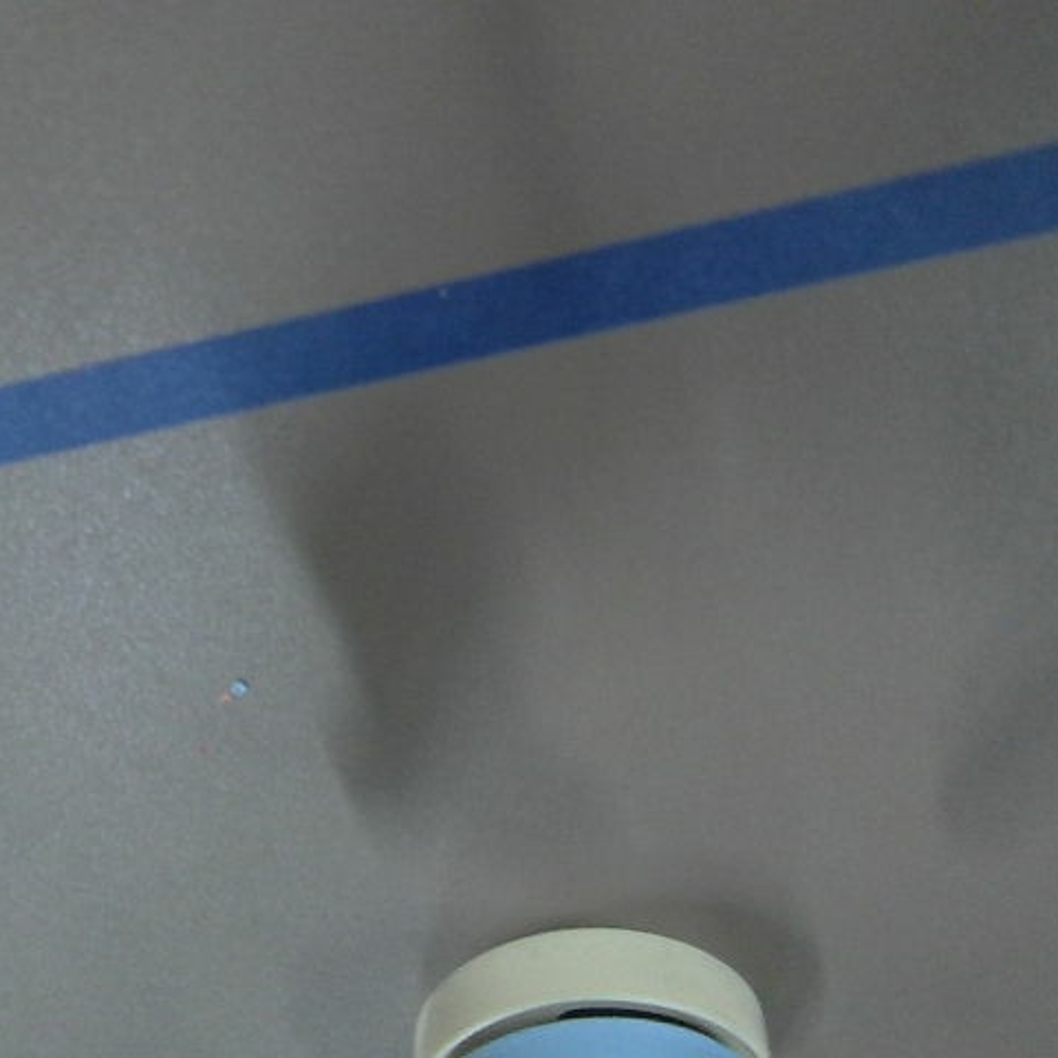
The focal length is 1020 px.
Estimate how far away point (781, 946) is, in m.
0.188
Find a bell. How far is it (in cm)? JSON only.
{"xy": [596, 997], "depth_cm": 17.5}
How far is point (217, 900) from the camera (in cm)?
18.2
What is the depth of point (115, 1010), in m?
0.197
